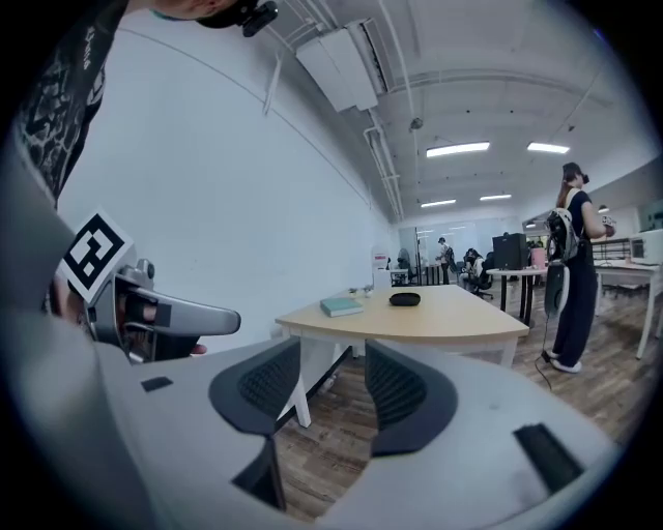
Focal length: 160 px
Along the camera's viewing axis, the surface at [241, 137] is 663 millimeters out.
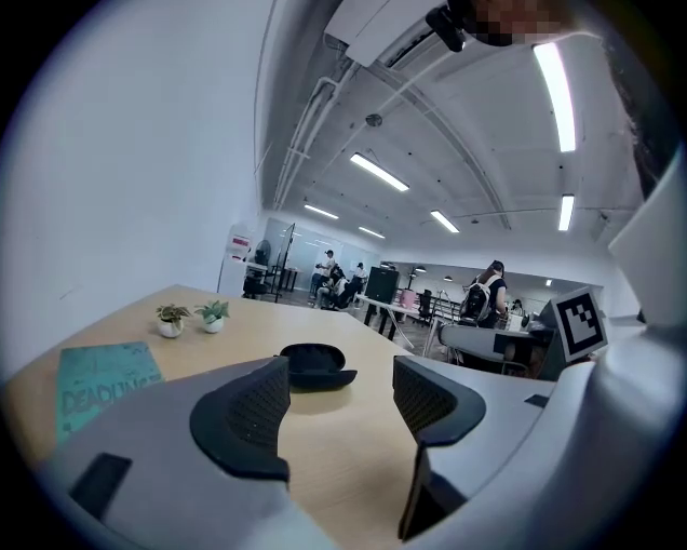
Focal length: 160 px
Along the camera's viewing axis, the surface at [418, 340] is 3429 millimeters out.
